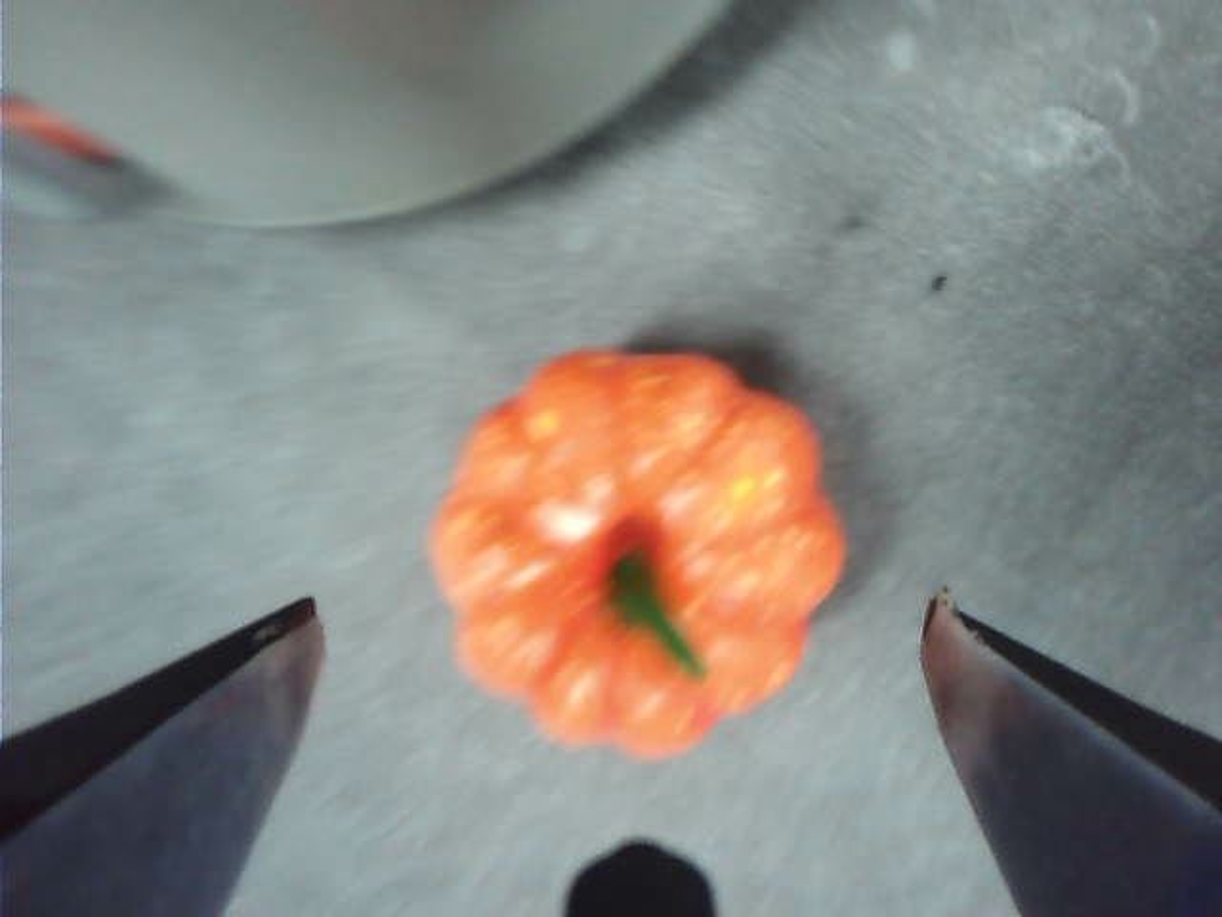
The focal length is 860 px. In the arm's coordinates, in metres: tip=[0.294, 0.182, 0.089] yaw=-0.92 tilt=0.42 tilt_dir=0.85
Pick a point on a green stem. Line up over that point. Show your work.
Green stem: at (634, 593)
Going straight down, the gripper lands at: (638, 597)
Error right in the picture ≈ -0.001 m
Error up in the picture ≈ 0.001 m
Picture right, in the arm's axes = (cos(yaw), sin(yaw)) = (cos(-0.92), sin(-0.92)) = (0.606, -0.796)
Picture up, in the arm's axes = (-sin(yaw), cos(yaw)) = (0.796, 0.606)
Move = error right · picture right + error up · picture up = -0.001 · (0.606, -0.796) + 0.001 · (0.796, 0.606) = (0.000, 0.001) m
Target = tip + move = (0.294, 0.182) + (0.000, 0.001) = (0.294, 0.183) m
Distance to move = √(0.000² + 0.001²) = 0.001 m
Lined up before the move (within 0.02 m)? 0.001 < 0.02, so yes
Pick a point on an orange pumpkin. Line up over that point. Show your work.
Orange pumpkin: at (638, 539)
Going straight down, the gripper lands at: (638, 597)
Error right in the picture ≈ -0.001 m
Error up in the picture ≈ 0.011 m
Picture right, in the arm's axes = (cos(yaw), sin(yaw)) = (cos(-0.92), sin(-0.92)) = (0.606, -0.796)
Picture up, in the arm's axes = (-sin(yaw), cos(yaw)) = (0.796, 0.606)
Move = error right · picture right + error up · picture up = -0.001 · (0.606, -0.796) + 0.011 · (0.796, 0.606) = (0.008, 0.007) m
Target = tip + move = (0.294, 0.182) + (0.008, 0.007) = (0.302, 0.189) m
Distance to move = √(0.008² + 0.007²) = 0.011 m
Lined up before the move (within 0.02 m)? 0.011 < 0.02, so yes
